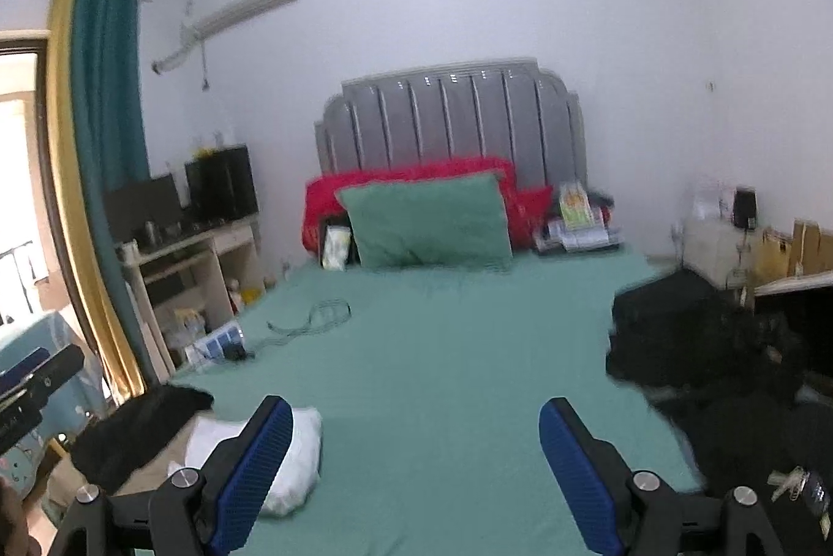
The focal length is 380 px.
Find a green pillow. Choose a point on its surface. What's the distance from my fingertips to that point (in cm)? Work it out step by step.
Where the fingertips would meet: pixel (421, 407), depth ≈ 12.9 cm
Green pillow: pixel (427, 222), depth ≈ 136.8 cm
Ahead = object depth - fingertip depth = 136.8 - 12.9 = 123.9 cm
Right of the fingertips ≈ 3.2 cm
Down from the fingertips ≈ -33.3 cm
Distance = sqrt(ahead^2 + right^2 + down^2) = sqrt(123.9^2 + 3.2^2 + (-33.3)^2) = 128.3 cm
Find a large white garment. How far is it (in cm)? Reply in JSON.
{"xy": [295, 480], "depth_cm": 47.8}
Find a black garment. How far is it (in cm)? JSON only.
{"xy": [121, 444], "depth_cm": 47.9}
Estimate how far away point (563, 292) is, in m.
1.07
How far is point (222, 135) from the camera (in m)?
1.78
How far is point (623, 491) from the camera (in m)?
0.07
